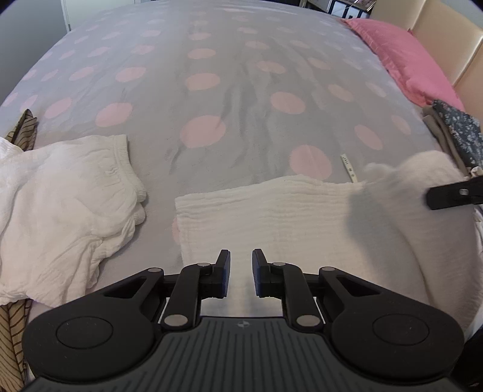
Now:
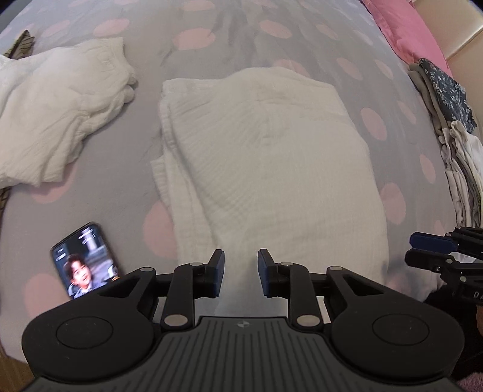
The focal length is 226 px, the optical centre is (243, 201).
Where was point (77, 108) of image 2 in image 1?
[87, 233]
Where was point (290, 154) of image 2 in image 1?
hidden
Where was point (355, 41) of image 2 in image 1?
[368, 97]
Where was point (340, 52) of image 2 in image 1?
[356, 118]
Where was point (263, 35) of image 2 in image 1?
[277, 115]
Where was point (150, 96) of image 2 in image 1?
[163, 214]
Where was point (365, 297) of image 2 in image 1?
on the gripper
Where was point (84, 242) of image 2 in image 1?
hidden
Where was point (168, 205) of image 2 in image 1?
hidden
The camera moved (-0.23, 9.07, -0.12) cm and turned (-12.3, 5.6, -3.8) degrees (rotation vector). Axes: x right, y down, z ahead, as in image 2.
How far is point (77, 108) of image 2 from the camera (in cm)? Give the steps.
Match in image 1: (87, 233)
Lens distortion: too large to triangulate
Estimated depth ≈ 19.5 cm
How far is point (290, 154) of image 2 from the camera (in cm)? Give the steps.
Match in image 1: hidden, so can't triangulate
Estimated depth ≈ 22.9 cm
